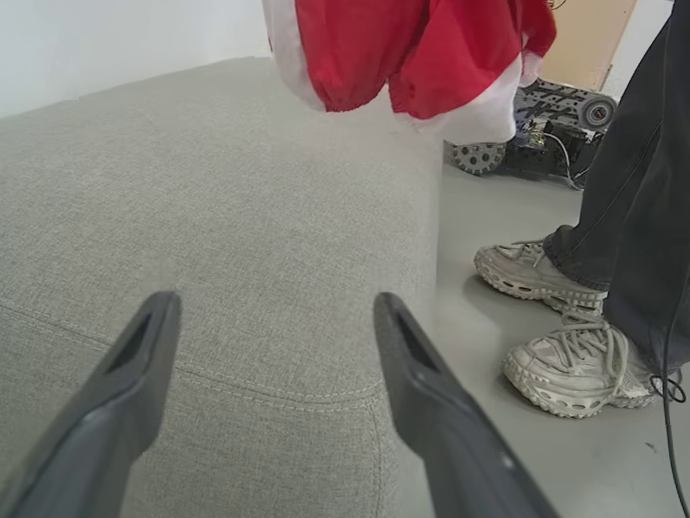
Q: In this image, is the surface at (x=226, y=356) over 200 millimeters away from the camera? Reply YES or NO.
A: YES.
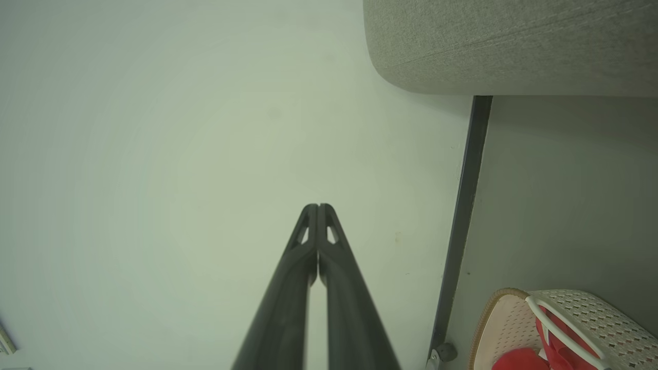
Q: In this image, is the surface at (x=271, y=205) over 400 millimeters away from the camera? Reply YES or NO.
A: YES.
